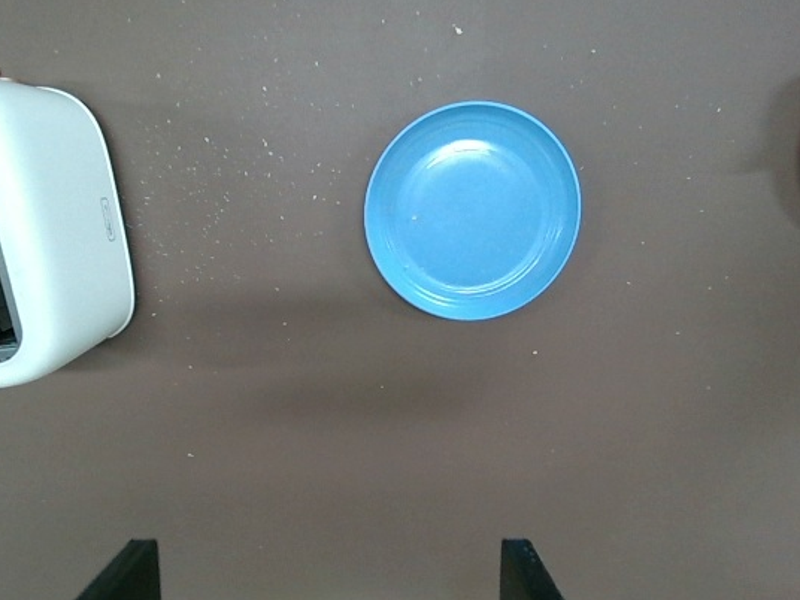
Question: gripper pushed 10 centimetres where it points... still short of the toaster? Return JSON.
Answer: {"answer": true}

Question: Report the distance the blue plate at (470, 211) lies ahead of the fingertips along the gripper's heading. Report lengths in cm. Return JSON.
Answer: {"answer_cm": 39.5}

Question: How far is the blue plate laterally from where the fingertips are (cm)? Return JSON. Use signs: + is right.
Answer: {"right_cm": 10.5}

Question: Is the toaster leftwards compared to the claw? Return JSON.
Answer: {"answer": true}

